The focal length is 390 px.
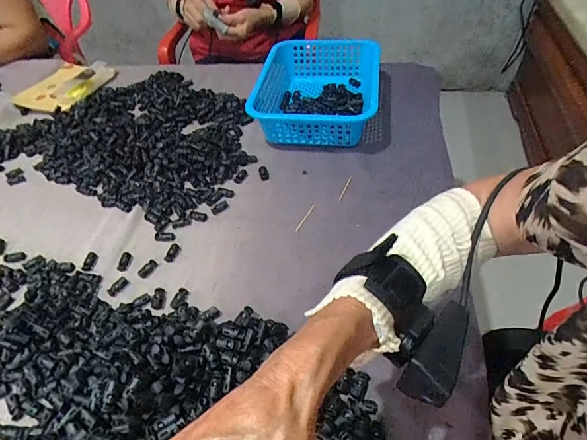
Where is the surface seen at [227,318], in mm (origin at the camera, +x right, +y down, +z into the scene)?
(-81, 120, 478)

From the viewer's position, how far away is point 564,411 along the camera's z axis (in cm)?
30.9

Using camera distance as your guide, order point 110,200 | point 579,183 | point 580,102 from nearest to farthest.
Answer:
point 579,183, point 110,200, point 580,102

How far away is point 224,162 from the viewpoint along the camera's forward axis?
66.8 centimetres

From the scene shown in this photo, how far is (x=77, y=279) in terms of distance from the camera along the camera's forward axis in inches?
20.69

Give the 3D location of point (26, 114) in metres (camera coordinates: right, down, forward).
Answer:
(-0.583, -0.230, 0.855)

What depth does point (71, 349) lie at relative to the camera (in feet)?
1.452

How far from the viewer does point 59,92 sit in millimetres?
877

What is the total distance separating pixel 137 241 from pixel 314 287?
0.271 meters

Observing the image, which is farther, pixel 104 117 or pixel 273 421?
pixel 104 117

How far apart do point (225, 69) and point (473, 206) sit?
2.774 feet

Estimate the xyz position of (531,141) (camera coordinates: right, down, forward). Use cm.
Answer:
(93.3, -30.7, 154.1)

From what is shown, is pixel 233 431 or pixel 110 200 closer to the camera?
pixel 233 431

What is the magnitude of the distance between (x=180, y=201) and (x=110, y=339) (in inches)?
9.74

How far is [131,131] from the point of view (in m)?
0.720

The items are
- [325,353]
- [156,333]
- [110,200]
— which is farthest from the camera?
[110,200]

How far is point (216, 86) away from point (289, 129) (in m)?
0.475

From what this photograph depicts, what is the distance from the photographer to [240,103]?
787 mm

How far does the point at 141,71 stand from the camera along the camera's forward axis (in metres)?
1.004

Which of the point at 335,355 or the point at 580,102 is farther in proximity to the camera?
the point at 580,102

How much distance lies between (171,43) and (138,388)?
3.470 feet

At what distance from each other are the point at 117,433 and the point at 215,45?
100.8 cm

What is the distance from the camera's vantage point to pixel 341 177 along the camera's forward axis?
653 mm
